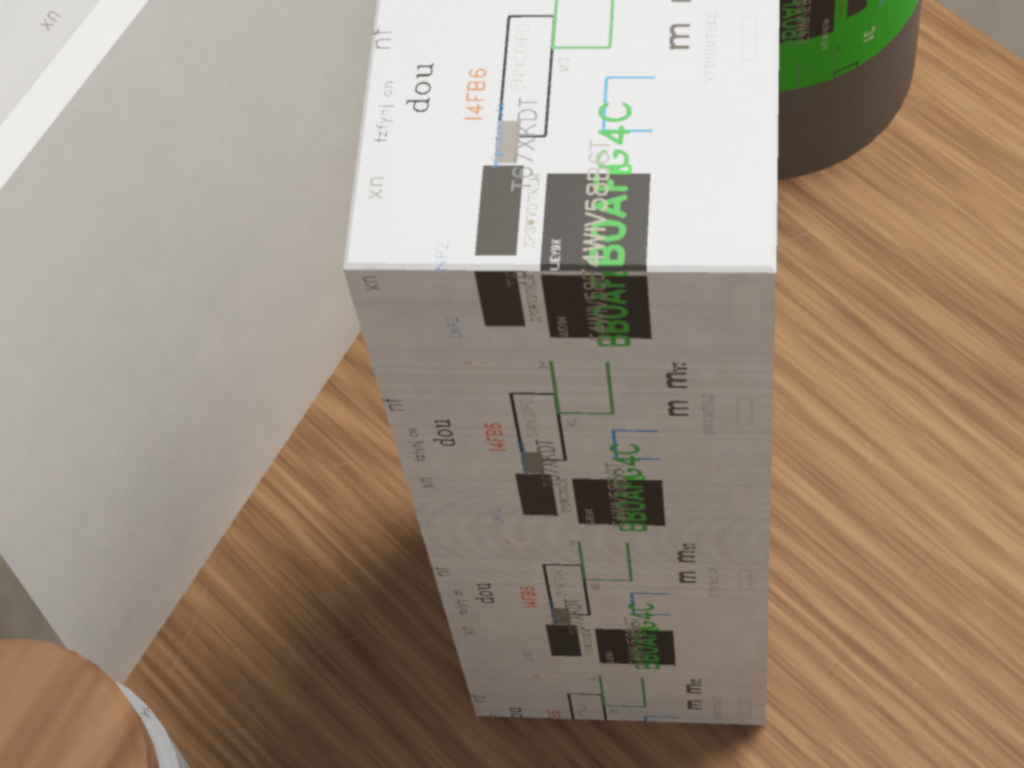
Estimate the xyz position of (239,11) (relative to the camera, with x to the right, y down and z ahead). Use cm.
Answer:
(-5.7, -7.8, 45.6)

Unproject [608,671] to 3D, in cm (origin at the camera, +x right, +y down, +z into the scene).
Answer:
(2.2, 6.5, 49.3)

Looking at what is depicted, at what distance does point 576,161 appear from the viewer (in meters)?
0.356

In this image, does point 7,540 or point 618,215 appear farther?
point 7,540

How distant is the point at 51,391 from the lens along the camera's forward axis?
45.0cm

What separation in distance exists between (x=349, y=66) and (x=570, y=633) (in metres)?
0.144

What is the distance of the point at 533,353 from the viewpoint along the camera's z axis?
37.0 centimetres

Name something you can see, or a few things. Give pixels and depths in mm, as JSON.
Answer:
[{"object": "box", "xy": [580, 339], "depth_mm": 365}]

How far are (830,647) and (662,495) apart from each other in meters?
0.129

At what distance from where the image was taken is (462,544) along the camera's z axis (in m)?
0.439

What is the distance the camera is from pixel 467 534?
43.5 cm

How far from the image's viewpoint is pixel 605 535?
43.1cm

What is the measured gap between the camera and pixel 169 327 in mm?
485

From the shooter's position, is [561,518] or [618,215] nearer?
[618,215]

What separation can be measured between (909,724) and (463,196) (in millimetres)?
219

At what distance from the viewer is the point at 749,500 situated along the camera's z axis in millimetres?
413

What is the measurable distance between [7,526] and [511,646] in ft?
0.372

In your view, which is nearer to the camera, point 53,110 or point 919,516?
point 53,110
